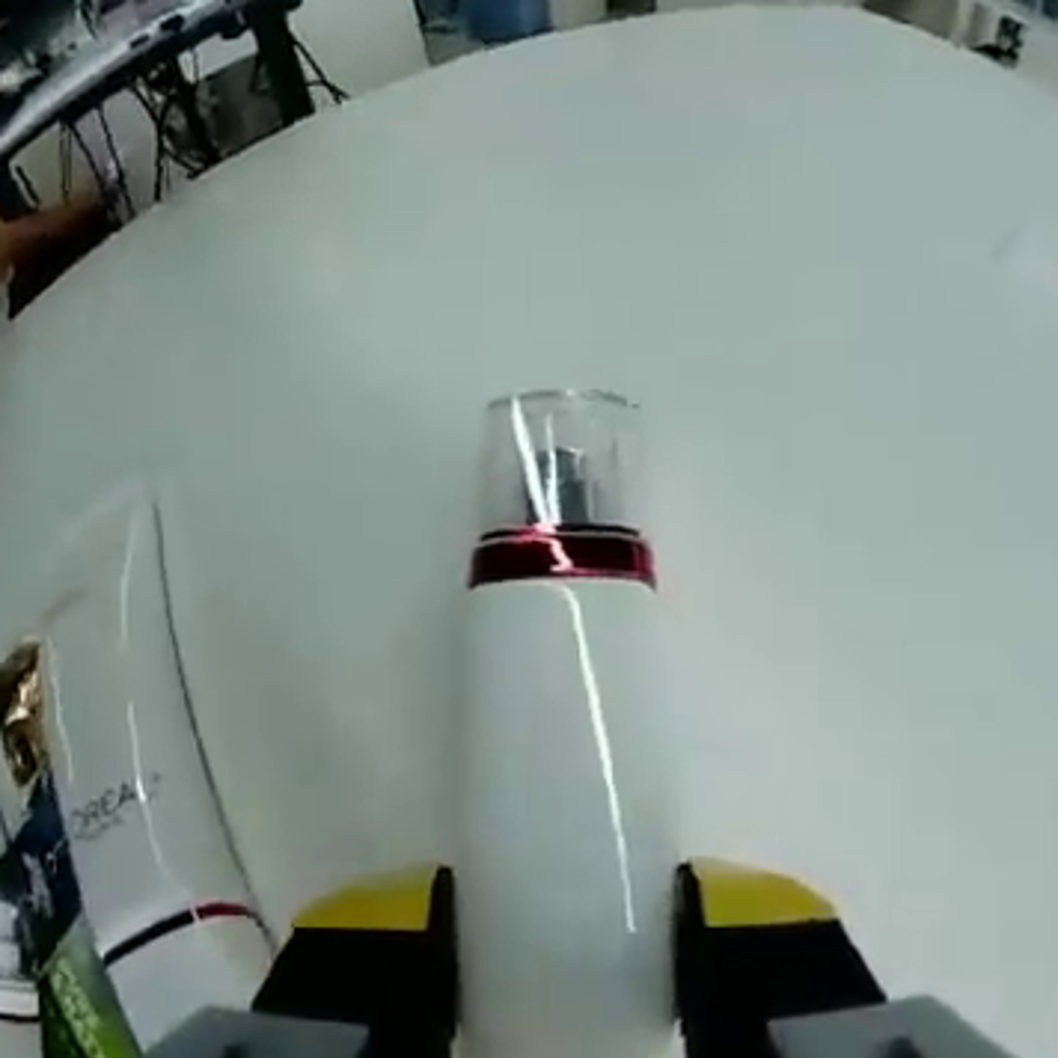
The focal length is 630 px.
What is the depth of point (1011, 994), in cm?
10.0
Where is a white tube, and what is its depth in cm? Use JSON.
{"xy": [120, 774], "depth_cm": 11.4}
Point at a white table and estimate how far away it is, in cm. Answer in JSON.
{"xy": [1056, 476], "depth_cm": 16.0}
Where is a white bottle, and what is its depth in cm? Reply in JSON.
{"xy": [563, 717], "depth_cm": 10.2}
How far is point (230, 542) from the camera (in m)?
0.171
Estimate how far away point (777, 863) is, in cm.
12.3
